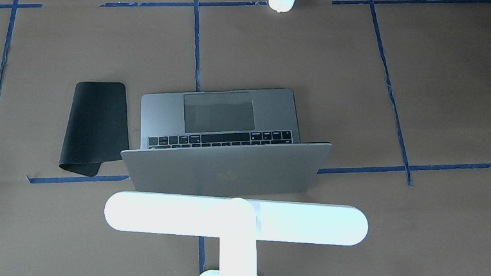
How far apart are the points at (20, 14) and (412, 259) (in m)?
0.93
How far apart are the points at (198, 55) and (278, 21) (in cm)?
19.9
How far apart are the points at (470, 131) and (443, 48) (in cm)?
19.8
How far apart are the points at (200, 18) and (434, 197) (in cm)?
59.8
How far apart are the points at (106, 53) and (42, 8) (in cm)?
18.8
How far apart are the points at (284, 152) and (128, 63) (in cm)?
43.6
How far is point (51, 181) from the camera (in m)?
0.82
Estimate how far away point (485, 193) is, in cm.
84.6
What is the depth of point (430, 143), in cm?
88.1
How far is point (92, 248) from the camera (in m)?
0.78
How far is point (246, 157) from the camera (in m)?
0.66
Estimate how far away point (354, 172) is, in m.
0.85
